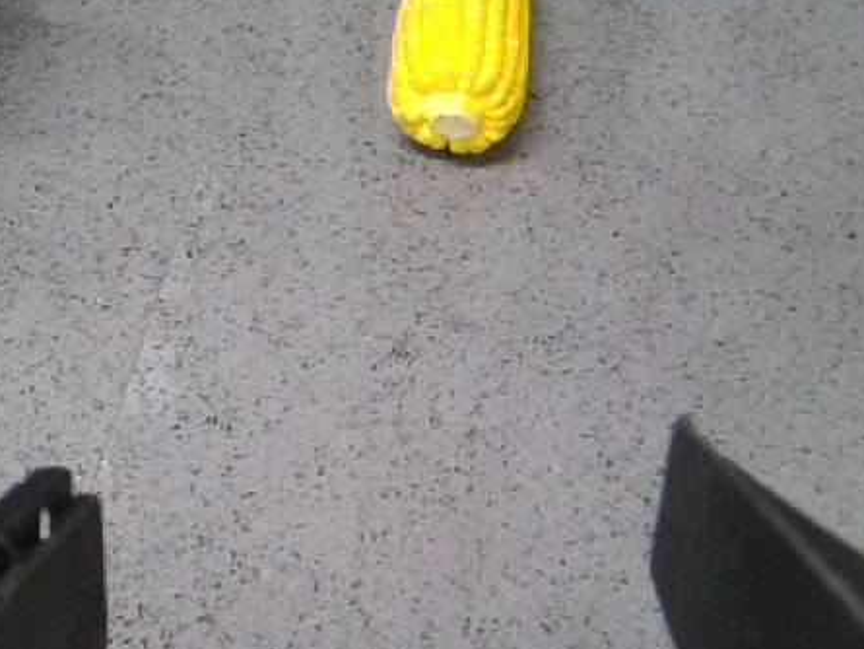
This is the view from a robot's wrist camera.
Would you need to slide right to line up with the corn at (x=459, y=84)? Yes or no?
Yes
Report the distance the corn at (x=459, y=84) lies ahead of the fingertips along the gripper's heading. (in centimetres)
About 24.0 cm
